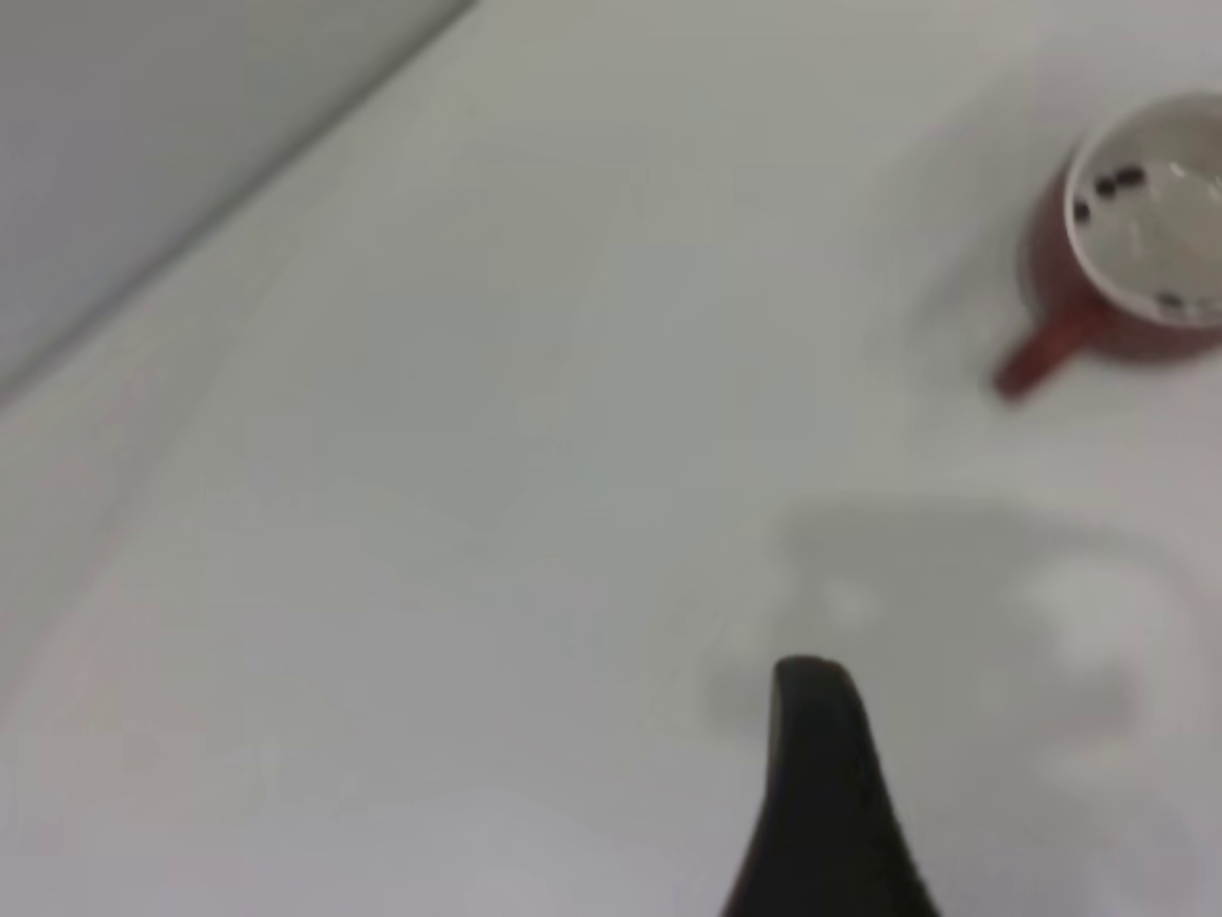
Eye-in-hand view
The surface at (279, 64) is 4.2 centimetres above the tabletop.
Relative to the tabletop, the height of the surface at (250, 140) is 1.7 centimetres.
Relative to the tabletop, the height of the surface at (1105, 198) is 3.9 centimetres.
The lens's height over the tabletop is 51.0 centimetres.
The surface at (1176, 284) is 4.0 centimetres above the tabletop.
